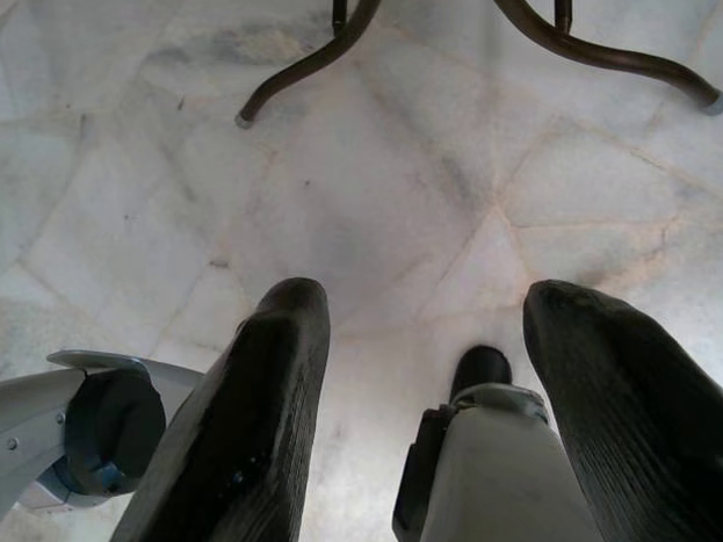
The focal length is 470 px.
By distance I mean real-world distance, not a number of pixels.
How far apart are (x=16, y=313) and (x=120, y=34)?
522 mm

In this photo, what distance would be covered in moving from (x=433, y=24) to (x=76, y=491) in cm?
68.1

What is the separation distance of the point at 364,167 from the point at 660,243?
393 mm

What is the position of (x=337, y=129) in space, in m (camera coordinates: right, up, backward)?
(-0.036, 0.208, -0.688)

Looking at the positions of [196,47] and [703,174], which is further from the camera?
[196,47]

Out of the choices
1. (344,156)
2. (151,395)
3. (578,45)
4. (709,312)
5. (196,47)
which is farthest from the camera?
(196,47)

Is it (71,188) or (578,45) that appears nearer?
(578,45)

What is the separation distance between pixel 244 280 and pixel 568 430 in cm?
64.9

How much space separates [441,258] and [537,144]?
197mm

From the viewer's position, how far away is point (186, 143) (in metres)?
0.754

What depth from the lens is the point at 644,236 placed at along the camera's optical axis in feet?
1.900

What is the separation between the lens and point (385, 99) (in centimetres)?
67.5

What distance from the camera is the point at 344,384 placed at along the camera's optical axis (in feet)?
2.108

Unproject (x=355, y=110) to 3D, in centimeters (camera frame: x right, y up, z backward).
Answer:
(-0.8, 23.5, -68.5)

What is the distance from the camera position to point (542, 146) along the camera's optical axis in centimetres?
61.8

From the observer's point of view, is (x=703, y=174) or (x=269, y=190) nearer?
(x=703, y=174)

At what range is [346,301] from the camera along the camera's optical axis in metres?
0.656

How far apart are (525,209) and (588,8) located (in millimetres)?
287

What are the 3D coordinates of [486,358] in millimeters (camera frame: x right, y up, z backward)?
(158, -110, -595)

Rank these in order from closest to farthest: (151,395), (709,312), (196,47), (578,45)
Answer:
(151,395) → (578,45) → (709,312) → (196,47)

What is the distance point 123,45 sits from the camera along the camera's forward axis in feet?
2.710

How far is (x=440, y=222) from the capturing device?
637 millimetres

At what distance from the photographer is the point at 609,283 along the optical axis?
1.907ft
